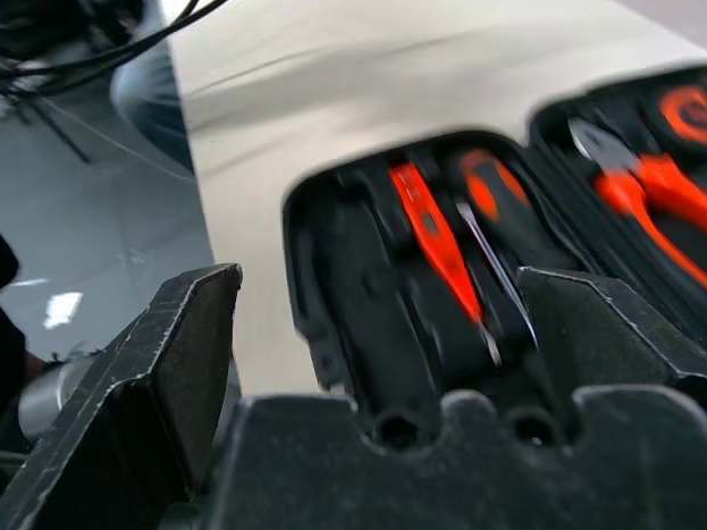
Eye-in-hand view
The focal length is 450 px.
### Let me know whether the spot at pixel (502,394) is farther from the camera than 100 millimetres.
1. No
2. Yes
2

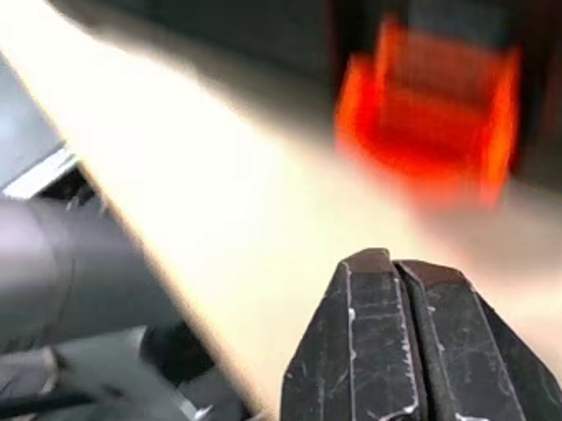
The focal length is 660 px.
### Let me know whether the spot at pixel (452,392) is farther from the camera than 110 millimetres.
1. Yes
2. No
2

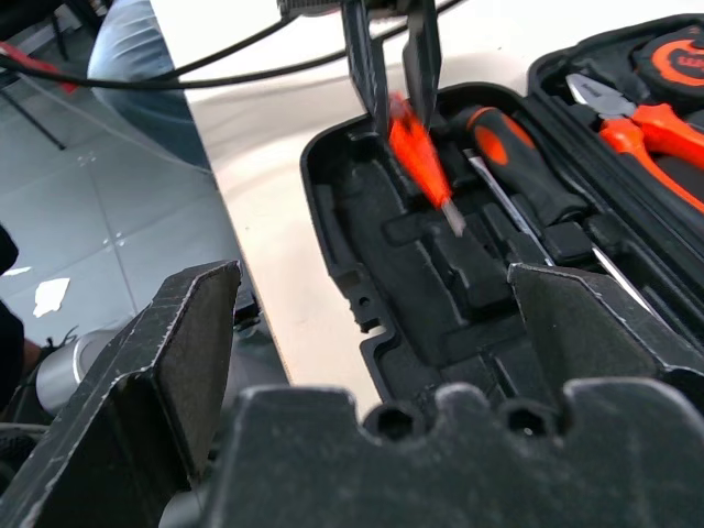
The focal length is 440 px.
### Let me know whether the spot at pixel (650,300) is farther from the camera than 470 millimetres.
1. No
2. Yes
1

